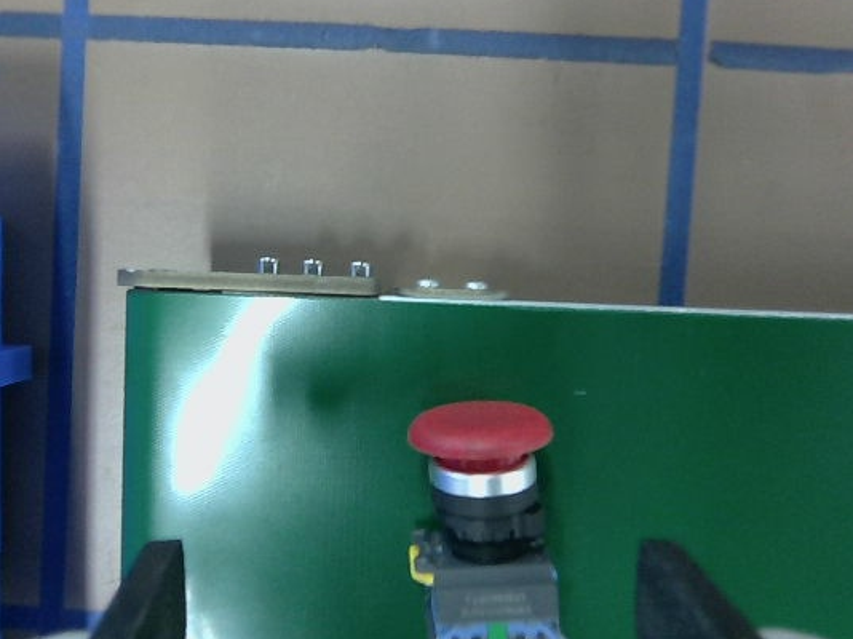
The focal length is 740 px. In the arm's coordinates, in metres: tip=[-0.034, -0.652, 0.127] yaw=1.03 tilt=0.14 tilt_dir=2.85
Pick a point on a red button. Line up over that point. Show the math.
Red button: pixel (475, 436)
Spot straight below the gripper: (411, 482)
Gap right in the image ≈ 0.019 m
Gap up in the image ≈ 0.016 m
Image right, in the arm's axes = (cos(yaw), sin(yaw)) = (cos(1.03), sin(1.03)) = (0.515, 0.857)
Image up, in the arm's axes = (-sin(yaw), cos(yaw)) = (-0.857, 0.515)
Move = gap right · image right + gap up · image up = 0.019 · (0.515, 0.857) + 0.016 · (-0.857, 0.515) = (-0.004, 0.025) m
New position = tip + move = (-0.034, -0.652) + (-0.004, 0.025) = (-0.038, -0.627) m
Length of the move = √((-0.004)² + 0.025²) = 0.025 m
Lined up already (within 0.02 m)? 0.025 ≥ 0.02, so no
